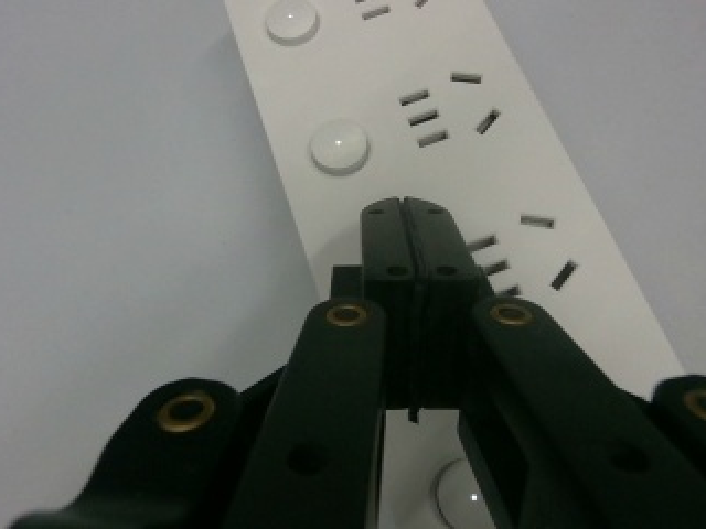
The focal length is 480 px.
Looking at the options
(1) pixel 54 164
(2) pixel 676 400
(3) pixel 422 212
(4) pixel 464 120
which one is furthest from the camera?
(1) pixel 54 164

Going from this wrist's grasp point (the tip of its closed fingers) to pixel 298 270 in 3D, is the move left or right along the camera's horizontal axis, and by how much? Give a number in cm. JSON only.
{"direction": "left", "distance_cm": 2.5}

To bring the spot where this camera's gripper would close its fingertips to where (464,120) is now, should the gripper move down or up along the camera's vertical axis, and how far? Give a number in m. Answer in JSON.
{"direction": "up", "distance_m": 0.032}

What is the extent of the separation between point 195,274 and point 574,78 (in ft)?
0.452

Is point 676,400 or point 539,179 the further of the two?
point 539,179

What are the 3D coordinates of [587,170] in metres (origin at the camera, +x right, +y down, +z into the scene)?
(0.072, -0.029, 0.145)

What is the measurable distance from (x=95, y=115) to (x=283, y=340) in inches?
4.24

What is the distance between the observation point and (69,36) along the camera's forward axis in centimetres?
18.4

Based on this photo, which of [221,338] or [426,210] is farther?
[221,338]

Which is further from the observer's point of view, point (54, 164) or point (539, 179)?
point (54, 164)

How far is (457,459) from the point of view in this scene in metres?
0.097

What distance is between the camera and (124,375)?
0.467ft

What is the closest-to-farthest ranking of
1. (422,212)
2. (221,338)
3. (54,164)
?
(422,212)
(221,338)
(54,164)

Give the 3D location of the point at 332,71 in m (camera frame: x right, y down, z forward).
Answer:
(-0.005, -0.052, 0.128)

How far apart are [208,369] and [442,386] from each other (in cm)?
8.1

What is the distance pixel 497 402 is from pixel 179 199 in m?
0.126

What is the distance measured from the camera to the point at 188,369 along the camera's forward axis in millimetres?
141

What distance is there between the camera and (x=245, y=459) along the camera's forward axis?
61 mm

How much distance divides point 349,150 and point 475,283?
0.056 metres

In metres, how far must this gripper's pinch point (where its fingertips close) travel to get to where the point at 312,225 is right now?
0.021

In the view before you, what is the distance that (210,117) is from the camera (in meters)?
0.165

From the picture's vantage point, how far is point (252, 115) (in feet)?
0.538

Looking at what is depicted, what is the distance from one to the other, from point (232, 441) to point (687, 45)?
183 millimetres

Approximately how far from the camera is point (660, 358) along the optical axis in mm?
99

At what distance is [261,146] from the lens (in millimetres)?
160

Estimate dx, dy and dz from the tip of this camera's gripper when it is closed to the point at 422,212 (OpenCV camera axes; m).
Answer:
(0.006, -0.006, -0.009)

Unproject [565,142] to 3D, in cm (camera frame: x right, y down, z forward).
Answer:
(6.7, -3.9, 14.8)
